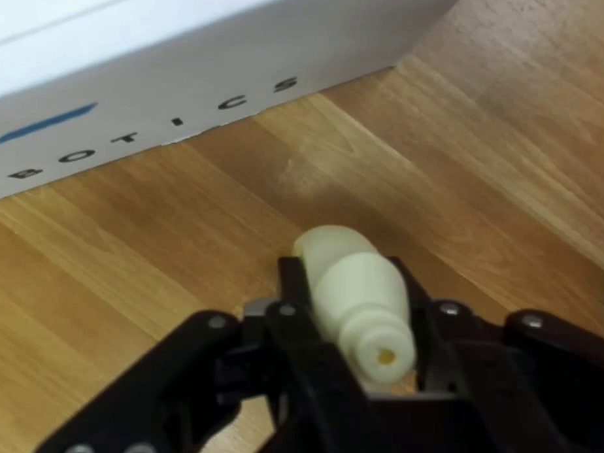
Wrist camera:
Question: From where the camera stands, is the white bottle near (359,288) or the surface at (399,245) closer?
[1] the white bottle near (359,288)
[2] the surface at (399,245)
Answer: [1] the white bottle near (359,288)

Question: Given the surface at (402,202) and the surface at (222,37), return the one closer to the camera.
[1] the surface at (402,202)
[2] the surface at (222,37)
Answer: [2] the surface at (222,37)

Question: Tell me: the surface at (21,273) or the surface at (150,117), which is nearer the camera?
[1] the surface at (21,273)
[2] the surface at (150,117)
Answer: [2] the surface at (150,117)

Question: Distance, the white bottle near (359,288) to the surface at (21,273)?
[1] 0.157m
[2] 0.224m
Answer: [1] 0.157m

